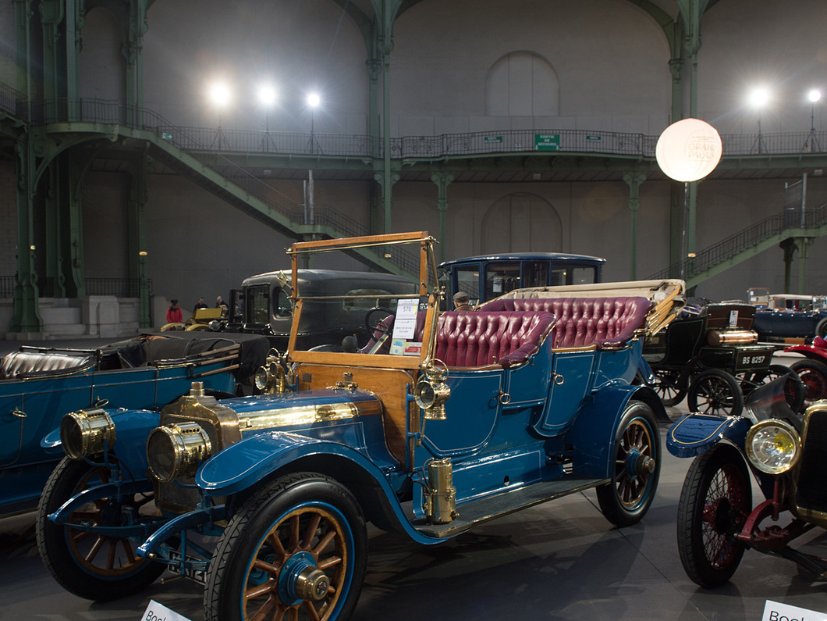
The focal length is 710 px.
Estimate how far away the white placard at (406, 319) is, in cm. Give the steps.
Endpoints: (409, 298), (402, 339)
Real size ~ 19.2 cm
Size in the image = sqrt((409 - 402)**2 + (339 - 298)**2) = 42 px
Distance from the camera = focal length * real size / size in the image = 710 * 19.2 / 42 = 324.6 cm
